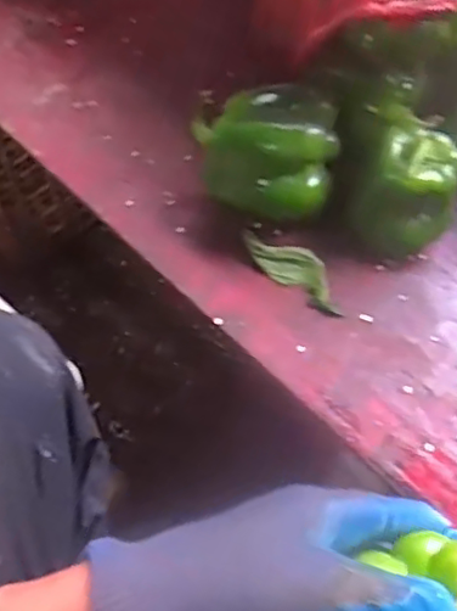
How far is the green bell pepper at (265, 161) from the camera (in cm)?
53.2
